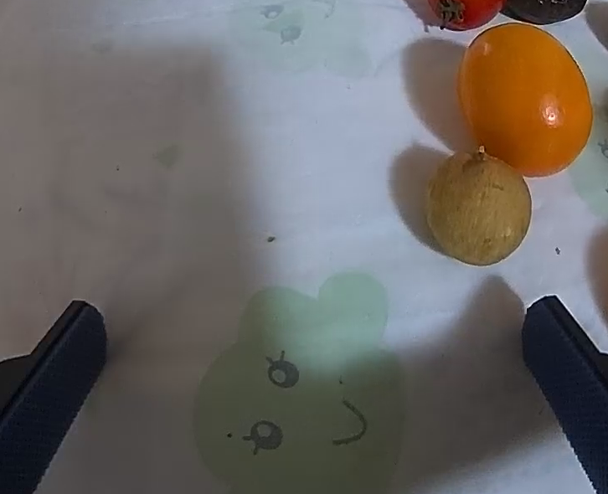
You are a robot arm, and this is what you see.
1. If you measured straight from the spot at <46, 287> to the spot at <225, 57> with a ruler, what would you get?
approx. 92 mm
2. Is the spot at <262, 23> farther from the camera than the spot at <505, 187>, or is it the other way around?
the spot at <262, 23>
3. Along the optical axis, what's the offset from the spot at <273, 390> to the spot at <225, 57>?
approx. 46 mm
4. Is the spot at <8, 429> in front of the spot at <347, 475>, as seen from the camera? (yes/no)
yes
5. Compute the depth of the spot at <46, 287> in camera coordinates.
approx. 123 mm
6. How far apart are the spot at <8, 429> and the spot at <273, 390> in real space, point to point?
approx. 59 mm
